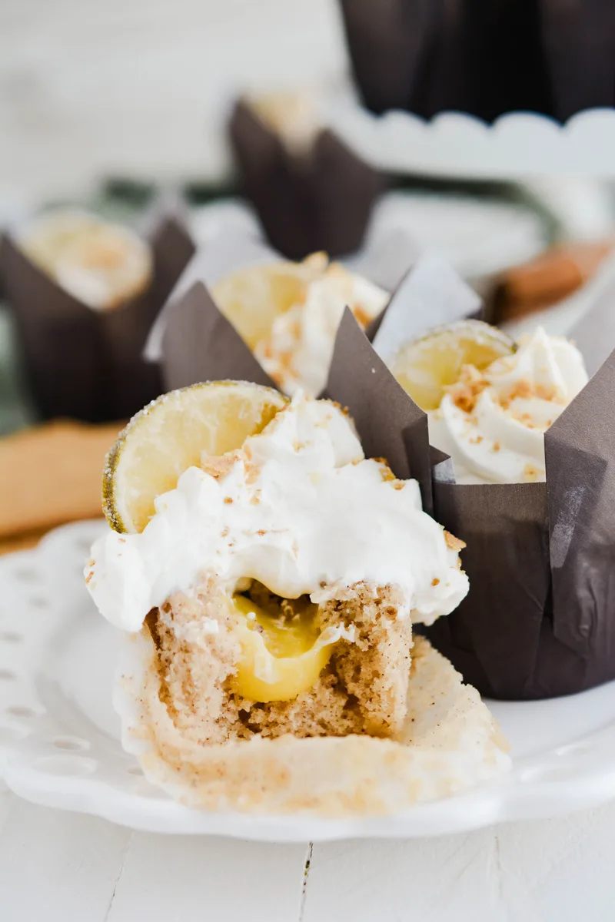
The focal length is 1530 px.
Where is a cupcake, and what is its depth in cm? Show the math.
Location: (285, 605)
Endpoints: (207, 384), (359, 812)
Apparent size = sqrt((359 - 207)^2 + (812 - 384)^2) = 454 px
Physical size: about 8.2 cm
Depth = focal length * physical size / apparent size = 1530 * 8.2 / 454 = 27.6 cm
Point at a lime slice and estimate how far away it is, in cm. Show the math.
Location: (178, 443)
Endpoints: (102, 501), (257, 384)
Apparent size = sqrt((257 - 102)^2 + (501 - 384)^2) = 194 px
Physical size: about 3.6 cm
Depth = focal length * physical size / apparent size = 1530 * 3.6 / 194 = 28.4 cm
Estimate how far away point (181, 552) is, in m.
0.271
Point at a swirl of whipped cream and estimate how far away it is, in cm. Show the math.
Location: (285, 525)
Endpoints: (94, 545), (437, 522)
Apparent size = sqrt((437 - 94)^2 + (545 - 522)^2) = 344 px
Physical size: about 6.3 cm
Depth = focal length * physical size / apparent size = 1530 * 6.3 / 344 = 28.0 cm
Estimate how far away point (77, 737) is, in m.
0.293
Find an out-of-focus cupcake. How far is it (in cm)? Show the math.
Location: (299, 315)
Endpoints: (238, 328), (387, 295)
Apparent size = sqrt((387 - 238)^2 + (328 - 295)^2) = 153 px
Physical size: about 3.7 cm
Depth = focal length * physical size / apparent size = 1530 * 3.7 / 153 = 37.0 cm
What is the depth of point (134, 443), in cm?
28.3
